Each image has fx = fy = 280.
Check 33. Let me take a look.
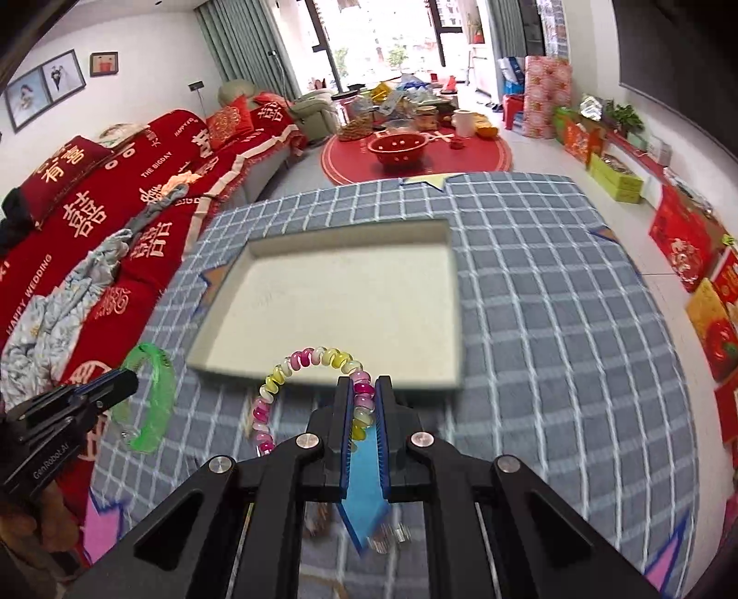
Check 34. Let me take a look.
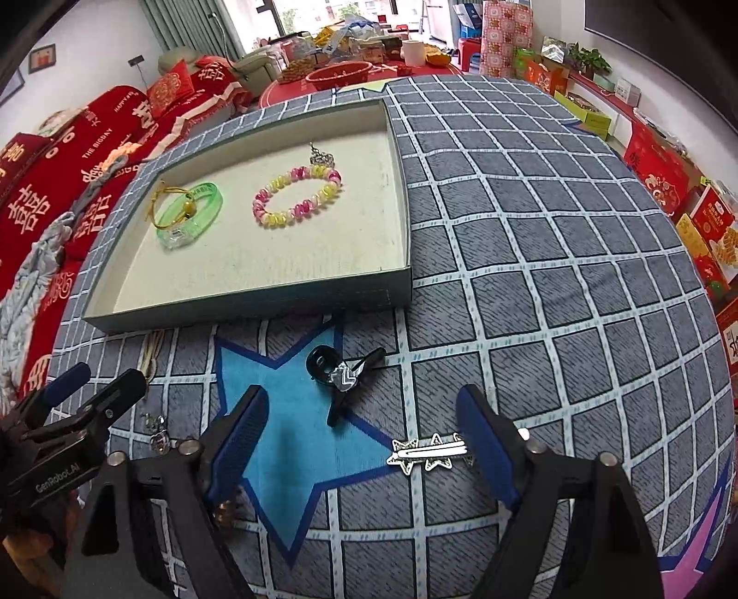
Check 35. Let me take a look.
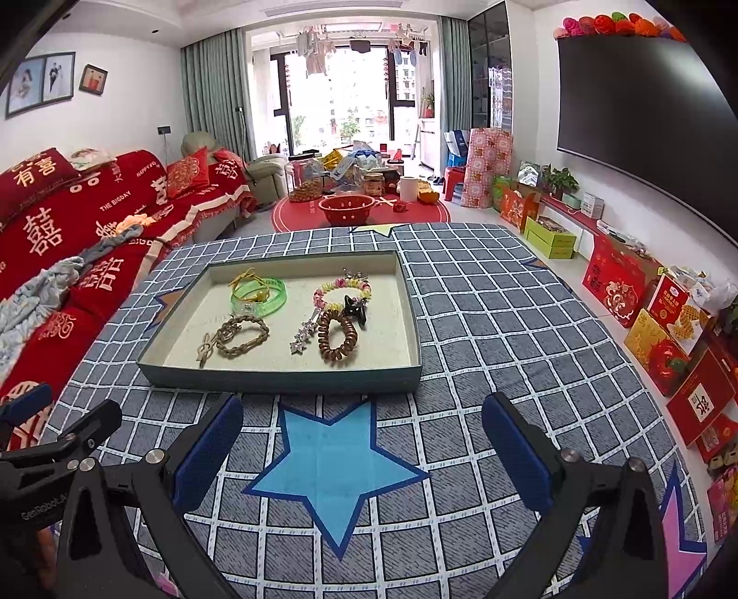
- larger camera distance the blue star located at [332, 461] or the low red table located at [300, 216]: The low red table
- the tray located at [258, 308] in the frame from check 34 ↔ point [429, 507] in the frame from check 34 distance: 0.13m
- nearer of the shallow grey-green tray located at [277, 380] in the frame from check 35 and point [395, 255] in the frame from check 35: The shallow grey-green tray located at [277, 380] in the frame from check 35
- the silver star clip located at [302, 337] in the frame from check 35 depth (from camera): 0.29m
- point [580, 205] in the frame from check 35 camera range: 1.54m
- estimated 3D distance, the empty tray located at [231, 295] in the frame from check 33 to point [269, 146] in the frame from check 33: 1.67m
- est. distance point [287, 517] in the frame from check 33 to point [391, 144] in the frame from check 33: 0.94m
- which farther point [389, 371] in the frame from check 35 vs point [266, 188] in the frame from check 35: Point [266, 188] in the frame from check 35
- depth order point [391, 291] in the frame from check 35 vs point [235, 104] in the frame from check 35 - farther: Point [235, 104] in the frame from check 35
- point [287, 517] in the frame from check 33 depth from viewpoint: 0.05m
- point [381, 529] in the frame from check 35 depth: 0.15m
